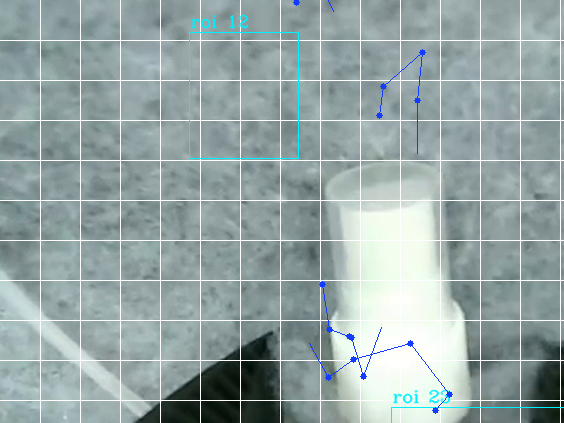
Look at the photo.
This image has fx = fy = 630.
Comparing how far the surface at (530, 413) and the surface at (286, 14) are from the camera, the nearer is the surface at (286, 14).
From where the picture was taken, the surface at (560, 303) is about 4.5 inches away.
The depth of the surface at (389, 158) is 4.2 inches.
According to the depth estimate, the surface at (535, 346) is 4.6 inches from the camera.
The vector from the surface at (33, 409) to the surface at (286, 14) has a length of 4.1 inches.
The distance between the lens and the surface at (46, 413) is 5.6 inches.
